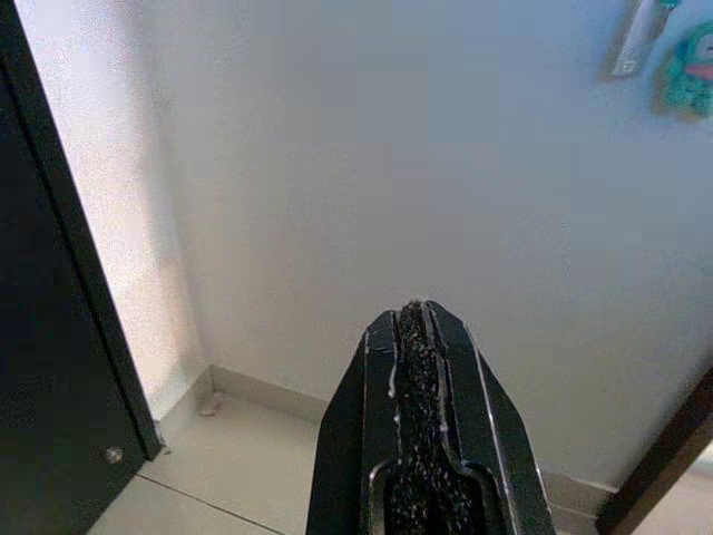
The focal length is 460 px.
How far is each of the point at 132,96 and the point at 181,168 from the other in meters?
0.141

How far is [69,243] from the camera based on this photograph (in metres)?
0.704

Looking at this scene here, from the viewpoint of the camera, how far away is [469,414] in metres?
0.072

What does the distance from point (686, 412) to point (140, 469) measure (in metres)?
1.041

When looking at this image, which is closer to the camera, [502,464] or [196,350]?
[502,464]

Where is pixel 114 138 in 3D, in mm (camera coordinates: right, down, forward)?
(-405, -221, 747)

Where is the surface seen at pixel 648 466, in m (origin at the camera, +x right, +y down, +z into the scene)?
(0.523, 0.349, 0.829)

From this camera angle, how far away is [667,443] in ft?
2.581

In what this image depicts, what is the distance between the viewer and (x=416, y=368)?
0.265ft

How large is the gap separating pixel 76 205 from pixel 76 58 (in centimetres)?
21.3

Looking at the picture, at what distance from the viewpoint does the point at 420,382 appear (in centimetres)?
7.8

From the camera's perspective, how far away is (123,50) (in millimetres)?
717

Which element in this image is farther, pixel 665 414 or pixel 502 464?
pixel 665 414

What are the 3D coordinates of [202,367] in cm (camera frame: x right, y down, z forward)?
(-38.0, 22.7, 110.0)

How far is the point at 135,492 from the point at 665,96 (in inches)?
44.09

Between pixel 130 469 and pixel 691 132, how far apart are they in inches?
43.72

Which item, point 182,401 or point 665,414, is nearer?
point 665,414

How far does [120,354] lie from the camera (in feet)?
2.761

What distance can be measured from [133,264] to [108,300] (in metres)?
0.083

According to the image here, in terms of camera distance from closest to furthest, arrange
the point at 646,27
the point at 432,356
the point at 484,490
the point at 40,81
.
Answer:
the point at 484,490 → the point at 432,356 → the point at 646,27 → the point at 40,81

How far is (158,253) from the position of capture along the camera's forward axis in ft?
2.937

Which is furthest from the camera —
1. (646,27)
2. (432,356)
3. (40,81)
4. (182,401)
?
(182,401)

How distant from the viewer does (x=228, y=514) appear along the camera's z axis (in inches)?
36.32
